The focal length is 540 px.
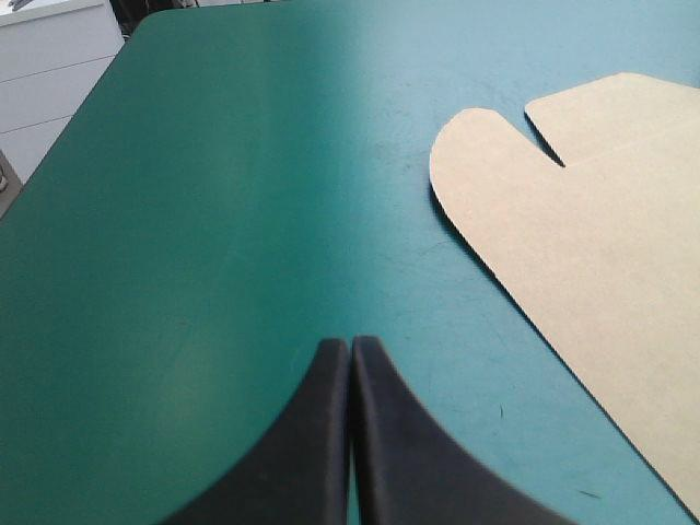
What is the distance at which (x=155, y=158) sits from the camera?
44.5 cm

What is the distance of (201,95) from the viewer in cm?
51.5

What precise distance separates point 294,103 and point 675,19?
40.8 cm

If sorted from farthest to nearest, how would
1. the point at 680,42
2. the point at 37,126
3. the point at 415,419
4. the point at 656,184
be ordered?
the point at 37,126
the point at 680,42
the point at 656,184
the point at 415,419

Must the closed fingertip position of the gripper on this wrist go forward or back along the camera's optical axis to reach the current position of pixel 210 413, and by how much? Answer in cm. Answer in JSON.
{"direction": "forward", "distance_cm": 15.7}

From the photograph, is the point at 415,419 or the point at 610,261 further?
the point at 610,261

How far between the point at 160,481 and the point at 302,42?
46.5cm

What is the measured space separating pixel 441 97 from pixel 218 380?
320 mm

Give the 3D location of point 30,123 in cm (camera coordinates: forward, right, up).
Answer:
(153.4, -88.5, 31.7)

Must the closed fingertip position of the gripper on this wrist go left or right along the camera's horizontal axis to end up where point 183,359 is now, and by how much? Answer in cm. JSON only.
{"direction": "left", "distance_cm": 9.2}

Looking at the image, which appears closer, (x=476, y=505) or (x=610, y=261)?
(x=476, y=505)

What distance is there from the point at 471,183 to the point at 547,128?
0.318ft

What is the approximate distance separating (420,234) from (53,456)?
0.241 metres

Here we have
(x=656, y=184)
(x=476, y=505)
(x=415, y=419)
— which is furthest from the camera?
(x=656, y=184)

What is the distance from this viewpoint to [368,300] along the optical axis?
0.324 metres

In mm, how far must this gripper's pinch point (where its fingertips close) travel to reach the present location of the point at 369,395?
30

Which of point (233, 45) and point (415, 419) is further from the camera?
point (233, 45)

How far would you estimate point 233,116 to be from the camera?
1.592ft

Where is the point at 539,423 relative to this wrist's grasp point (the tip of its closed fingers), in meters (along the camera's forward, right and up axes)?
(0.143, 0.092, -0.059)

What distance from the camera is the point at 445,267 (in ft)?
1.113

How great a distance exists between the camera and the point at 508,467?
0.816 feet

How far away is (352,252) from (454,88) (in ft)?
0.739

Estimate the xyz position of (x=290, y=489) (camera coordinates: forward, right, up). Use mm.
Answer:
(66, -7, -31)

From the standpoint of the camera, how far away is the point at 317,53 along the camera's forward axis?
1.851 ft

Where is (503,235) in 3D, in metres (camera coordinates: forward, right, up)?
(0.356, 0.104, 0.000)

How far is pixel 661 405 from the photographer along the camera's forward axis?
267 millimetres

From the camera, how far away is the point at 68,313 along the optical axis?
332mm
